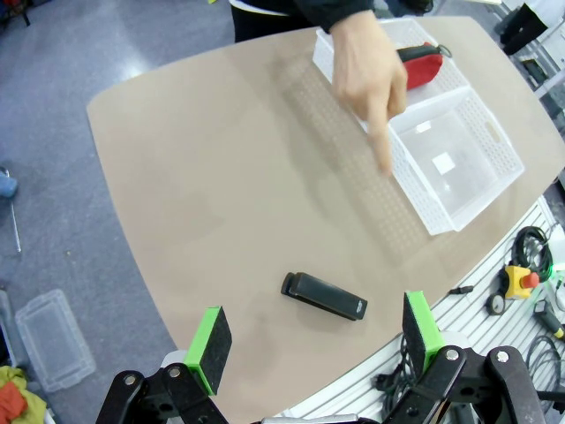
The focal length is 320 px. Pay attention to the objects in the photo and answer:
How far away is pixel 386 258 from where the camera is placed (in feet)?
1.620

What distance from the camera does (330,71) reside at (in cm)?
55.3

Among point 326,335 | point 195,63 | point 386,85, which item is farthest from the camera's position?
point 195,63

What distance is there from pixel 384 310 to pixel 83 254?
1322 mm

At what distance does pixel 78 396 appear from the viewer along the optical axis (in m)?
1.047

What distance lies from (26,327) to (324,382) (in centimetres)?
143.3

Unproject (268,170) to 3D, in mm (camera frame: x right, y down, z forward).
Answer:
(-23, -74, 499)

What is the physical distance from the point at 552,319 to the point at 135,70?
7.112ft

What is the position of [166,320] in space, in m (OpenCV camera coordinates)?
(-0.161, 0.141, 0.405)

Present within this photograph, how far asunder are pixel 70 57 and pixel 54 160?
758mm

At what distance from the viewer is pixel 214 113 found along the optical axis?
510 mm

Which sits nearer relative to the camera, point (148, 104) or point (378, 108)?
point (378, 108)

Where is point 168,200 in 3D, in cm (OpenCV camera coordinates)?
(-17.0, -2.4, 45.3)

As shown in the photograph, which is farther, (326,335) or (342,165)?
(342,165)

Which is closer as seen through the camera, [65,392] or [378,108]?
[378,108]

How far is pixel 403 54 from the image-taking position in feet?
1.660

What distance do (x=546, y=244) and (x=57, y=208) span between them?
195.1 cm

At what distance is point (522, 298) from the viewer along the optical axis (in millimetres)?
639

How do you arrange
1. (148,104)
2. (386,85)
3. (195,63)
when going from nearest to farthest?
1. (386,85)
2. (148,104)
3. (195,63)

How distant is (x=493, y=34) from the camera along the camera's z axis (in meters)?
2.429

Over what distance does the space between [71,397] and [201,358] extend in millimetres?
1503

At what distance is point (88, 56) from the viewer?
155.2cm

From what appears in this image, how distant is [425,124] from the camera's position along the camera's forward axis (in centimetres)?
59.8
